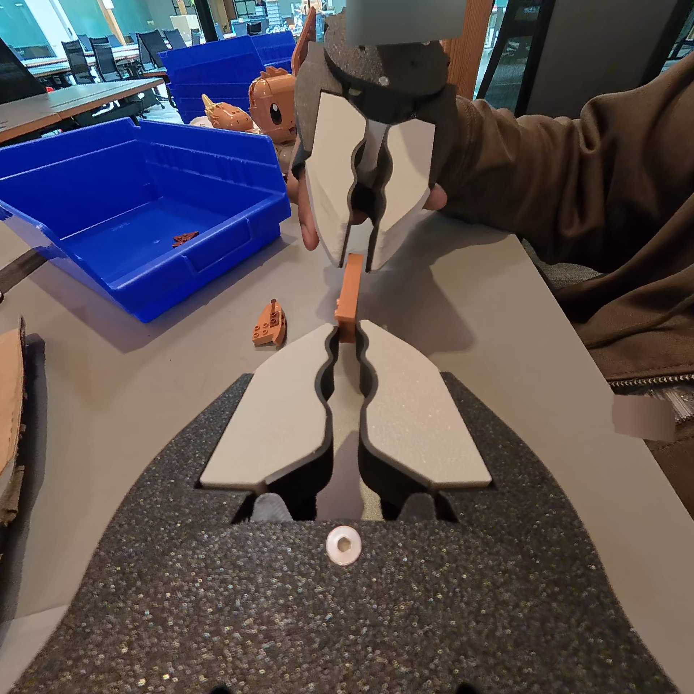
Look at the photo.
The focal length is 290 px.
In terms of distance to the camera, between the flat orange-brown brick plate located at (349, 296) and pixel (563, 120) the larger belongs to pixel (563, 120).
The camera sees the blue bin located at (210, 259) at a depth of 28 cm.
From where the picture was taken, pixel (122, 147) is about 41 cm away.
Of the two, pixel (609, 573) and the small brown brick assembly located at (271, 326), the farther is the small brown brick assembly located at (271, 326).
Measured point to point, the flat orange-brown brick plate located at (349, 296) and the small brown brick assembly located at (271, 326) are 13 cm apart.
